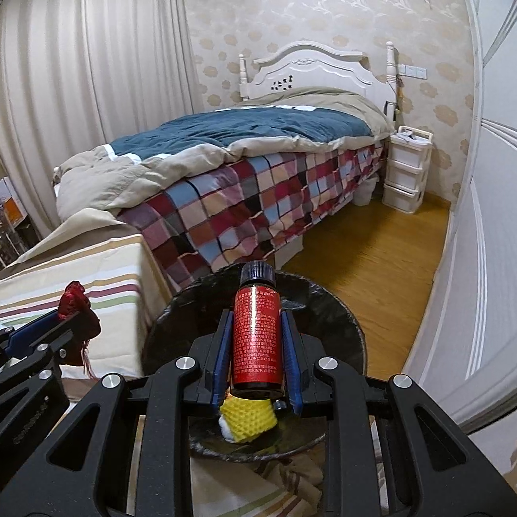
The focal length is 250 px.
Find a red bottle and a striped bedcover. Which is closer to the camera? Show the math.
Red bottle: pixel (256, 368), depth ≈ 9.0 cm
Striped bedcover: pixel (236, 212), depth ≈ 67.8 cm
Depths: 9.0 < 67.8
Answer: red bottle
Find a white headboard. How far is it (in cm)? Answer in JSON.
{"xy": [302, 63], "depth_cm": 160.8}
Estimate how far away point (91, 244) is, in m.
0.346
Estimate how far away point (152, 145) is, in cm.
82.4
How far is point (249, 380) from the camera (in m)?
0.088
